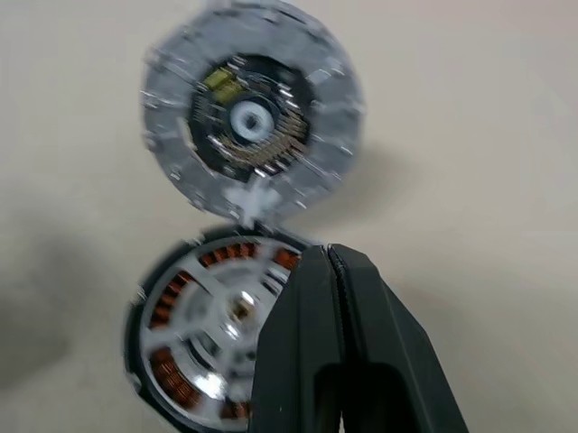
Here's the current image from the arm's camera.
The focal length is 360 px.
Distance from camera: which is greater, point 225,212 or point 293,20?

Point 225,212 is the farther one.

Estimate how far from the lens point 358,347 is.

I'd say 6.1 cm.

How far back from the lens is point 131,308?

Somewhere near 13.1 cm.

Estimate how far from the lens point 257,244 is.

Approximately 15.0 cm.

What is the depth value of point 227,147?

It's 15.0 cm away.

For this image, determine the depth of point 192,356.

Roughly 12.7 cm.

